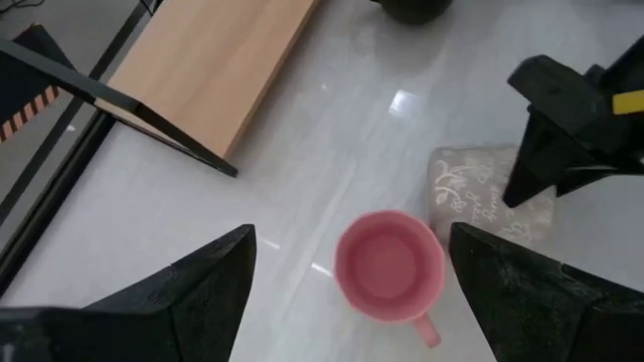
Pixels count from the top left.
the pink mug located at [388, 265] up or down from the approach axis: Down.
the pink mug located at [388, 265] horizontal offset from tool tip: Right by 5.0 centimeters.
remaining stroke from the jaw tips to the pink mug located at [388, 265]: 16.8 centimeters.
